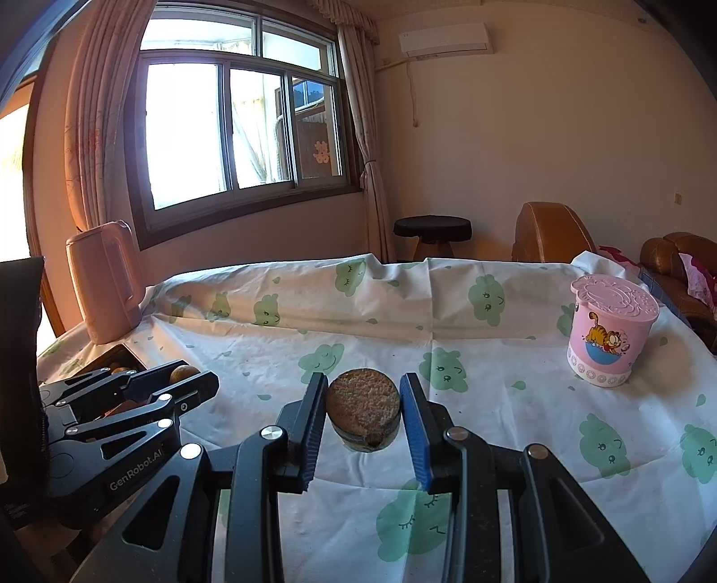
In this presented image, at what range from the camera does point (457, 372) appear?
0.241 metres

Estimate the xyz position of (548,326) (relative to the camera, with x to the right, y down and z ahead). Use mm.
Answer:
(219, 21, 268)

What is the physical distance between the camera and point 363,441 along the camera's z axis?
10.1 centimetres

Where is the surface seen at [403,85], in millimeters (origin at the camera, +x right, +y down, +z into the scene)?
(374, -2006, 1855)

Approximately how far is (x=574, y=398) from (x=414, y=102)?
8.464ft

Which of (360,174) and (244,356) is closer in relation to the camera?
(244,356)

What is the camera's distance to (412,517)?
4.88 inches

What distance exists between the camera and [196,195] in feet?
3.869

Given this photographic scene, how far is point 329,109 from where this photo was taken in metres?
1.848

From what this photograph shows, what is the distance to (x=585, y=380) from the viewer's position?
19.6 centimetres

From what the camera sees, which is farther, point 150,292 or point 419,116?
point 419,116

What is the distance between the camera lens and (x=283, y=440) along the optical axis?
0.073 meters

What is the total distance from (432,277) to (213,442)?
29.5 centimetres

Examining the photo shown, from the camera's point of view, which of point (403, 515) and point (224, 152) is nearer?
point (403, 515)

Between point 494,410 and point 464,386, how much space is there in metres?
0.038

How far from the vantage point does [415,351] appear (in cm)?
27.8

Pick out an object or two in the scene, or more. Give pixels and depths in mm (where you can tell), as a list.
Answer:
- lid (617,296)
- cut half fruit (363,406): 109 mm

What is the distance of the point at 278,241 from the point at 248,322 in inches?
53.28
